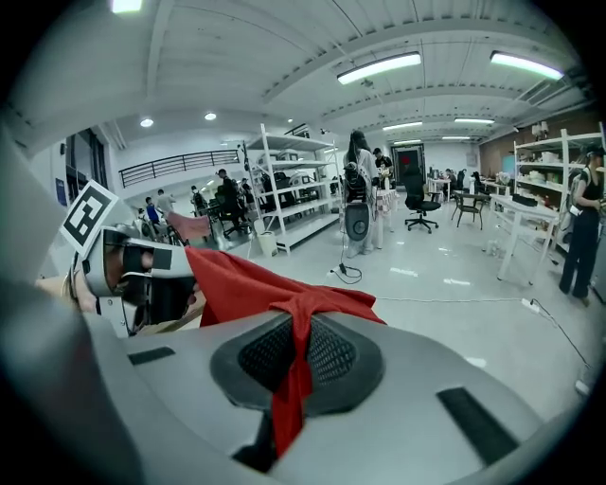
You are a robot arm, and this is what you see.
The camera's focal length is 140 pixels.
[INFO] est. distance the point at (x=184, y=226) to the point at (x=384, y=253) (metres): 3.15
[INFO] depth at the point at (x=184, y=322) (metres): 1.07
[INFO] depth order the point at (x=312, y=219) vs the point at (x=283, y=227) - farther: point at (x=312, y=219)
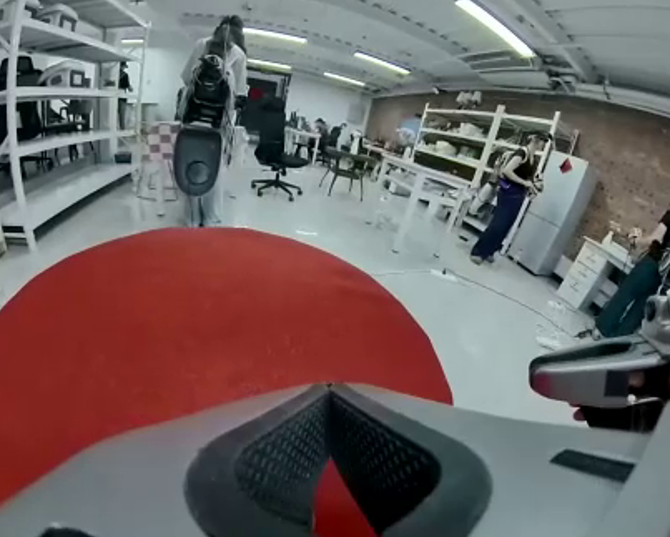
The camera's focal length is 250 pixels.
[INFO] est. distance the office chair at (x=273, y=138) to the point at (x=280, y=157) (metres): 0.25
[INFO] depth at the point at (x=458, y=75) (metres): 3.86
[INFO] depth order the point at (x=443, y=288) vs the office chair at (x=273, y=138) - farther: office chair at (x=273, y=138)
